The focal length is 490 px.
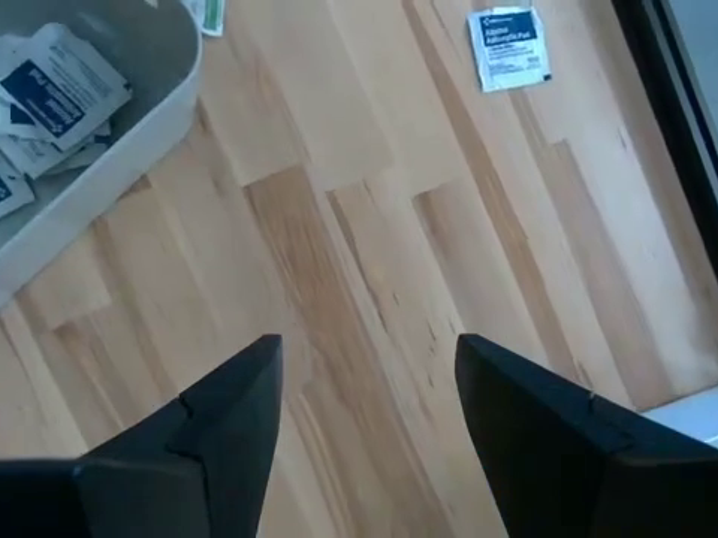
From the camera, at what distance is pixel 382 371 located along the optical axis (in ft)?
0.954

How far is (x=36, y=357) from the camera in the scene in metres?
0.245

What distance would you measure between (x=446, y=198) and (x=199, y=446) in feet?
0.858

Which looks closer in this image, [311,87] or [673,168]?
[311,87]

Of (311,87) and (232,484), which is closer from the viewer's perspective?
(232,484)

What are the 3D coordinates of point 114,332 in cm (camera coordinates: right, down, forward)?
(-13.3, 3.4, 25.4)

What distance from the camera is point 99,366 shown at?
0.252m

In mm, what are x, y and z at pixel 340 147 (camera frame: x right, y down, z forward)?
(-11, -72, 286)

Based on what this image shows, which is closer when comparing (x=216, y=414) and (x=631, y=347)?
(x=216, y=414)

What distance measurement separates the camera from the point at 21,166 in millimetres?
232

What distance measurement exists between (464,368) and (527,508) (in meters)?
0.029

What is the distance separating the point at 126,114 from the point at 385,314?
7.19 inches

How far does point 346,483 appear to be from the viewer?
0.935 feet

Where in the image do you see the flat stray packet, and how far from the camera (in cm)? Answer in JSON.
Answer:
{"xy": [510, 48], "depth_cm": 31.1}

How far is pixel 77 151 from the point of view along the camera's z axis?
9.56 inches

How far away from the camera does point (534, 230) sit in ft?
1.035

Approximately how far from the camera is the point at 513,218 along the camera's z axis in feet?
1.024

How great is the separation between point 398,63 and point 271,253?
0.138m
